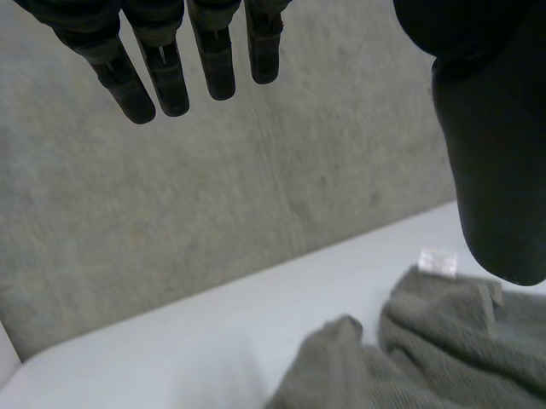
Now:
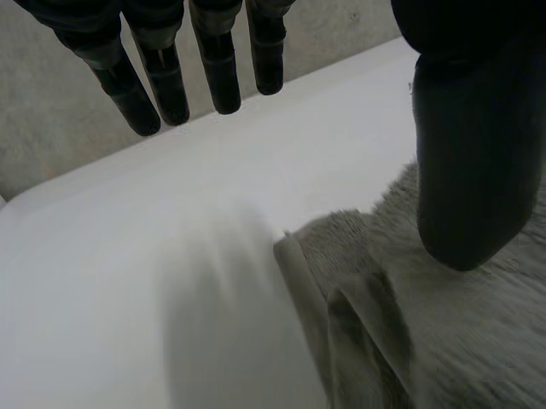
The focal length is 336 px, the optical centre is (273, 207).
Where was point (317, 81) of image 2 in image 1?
[338, 258]
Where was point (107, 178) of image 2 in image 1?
[121, 353]
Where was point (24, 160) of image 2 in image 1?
[50, 320]
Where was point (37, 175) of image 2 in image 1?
[58, 334]
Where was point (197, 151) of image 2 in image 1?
[212, 333]
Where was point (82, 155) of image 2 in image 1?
[104, 317]
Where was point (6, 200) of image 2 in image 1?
[22, 361]
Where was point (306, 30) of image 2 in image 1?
[329, 208]
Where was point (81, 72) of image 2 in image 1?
[119, 244]
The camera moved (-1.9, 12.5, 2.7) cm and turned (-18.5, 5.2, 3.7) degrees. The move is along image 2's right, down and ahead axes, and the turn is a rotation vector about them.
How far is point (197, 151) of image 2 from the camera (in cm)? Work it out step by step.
In image 1: (212, 333)
Lens distortion: small
Corrected for the turn = (212, 333) rotated by (18.5, -5.2, -3.7) degrees = (189, 225)
Shift in y = 225 - 151 = 74 px
Pixels from centre = 225 - 207 = 18 px
Depth = (focal length * move down - pixels from centre * move ahead) / shift = (336 * 12.5 - 18 * 2.7) / 74 = (4200 - 48.6) / 74 = 4151.4 / 74 = 56.1 cm
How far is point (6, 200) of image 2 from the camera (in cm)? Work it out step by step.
In image 1: (22, 361)
Lens distortion: small
Corrected for the turn = (22, 361) rotated by (18.5, -5.2, -3.7) degrees = (6, 265)
Shift in y = 265 - 200 = 65 px
Pixels from centre = 265 - 207 = 58 px
Depth = (focal length * move down - pixels from centre * move ahead) / shift = (336 * 12.5 - 58 * 2.7) / 65 = (4200 - 156.6) / 65 = 4043.4 / 65 = 62.2 cm
